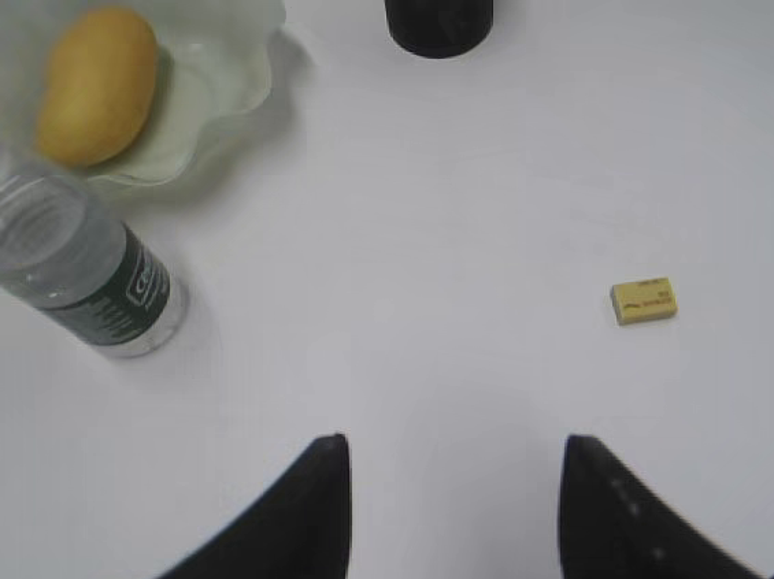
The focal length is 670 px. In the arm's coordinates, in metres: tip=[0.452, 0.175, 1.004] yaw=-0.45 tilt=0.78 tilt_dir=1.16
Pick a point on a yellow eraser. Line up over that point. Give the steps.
Yellow eraser: pixel (644, 300)
Where the gripper would land: (465, 566)
Offset right in the image ≈ 0.101 m
Offset up in the image ≈ 0.139 m
Image right, in the arm's axes = (cos(yaw), sin(yaw)) = (cos(-0.45), sin(-0.45)) = (0.900, -0.435)
Image up, in the arm's axes = (-sin(yaw), cos(yaw)) = (0.435, 0.900)
Move = offset right * image right + offset up * image up = 0.101 * (0.900, -0.435) + 0.139 * (0.435, 0.900) = (0.151, 0.081) m
Goal = tip + move = (0.452, 0.175) + (0.151, 0.081) = (0.603, 0.256) m
Distance to move = sqrt(0.151^2 + 0.081^2) = 0.171 m
Already lined up (within 0.02 m)? 0.171 >= 0.02, so no
